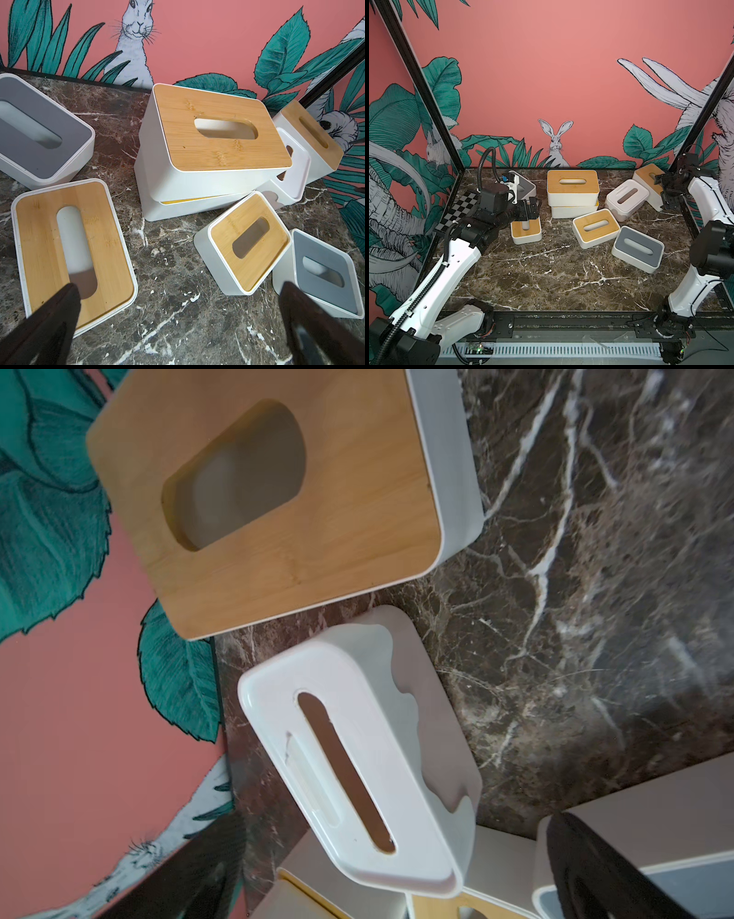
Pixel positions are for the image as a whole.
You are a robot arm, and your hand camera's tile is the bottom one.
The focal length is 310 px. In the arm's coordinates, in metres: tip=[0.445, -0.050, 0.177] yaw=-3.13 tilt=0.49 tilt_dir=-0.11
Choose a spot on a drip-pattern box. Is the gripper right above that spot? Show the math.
Drip-pattern box: pixel (361, 750)
Going straight down, the gripper lands at: (497, 645)
Offset right in the picture ≈ -0.062 m
Offset up in the picture ≈ -0.049 m
Picture right, in the arm's axes = (cos(yaw), sin(yaw)) = (cos(-3.13), sin(-3.13)) = (-1.000, -0.012)
Picture up, in the arm's axes = (-sin(yaw), cos(yaw)) = (0.012, -1.000)
Move = offset right × picture right + offset up × picture up = -0.062 × (-1.000, -0.012) + (-0.049) × (0.012, -1.000) = (0.061, 0.050) m
New position = tip + move = (0.445, -0.050) + (0.061, 0.050) = (0.506, 0.000) m
Distance to move = √(0.061² + 0.050²) = 0.079 m
Lined up (within 0.02 m)? 0.079 ≥ 0.02, so no
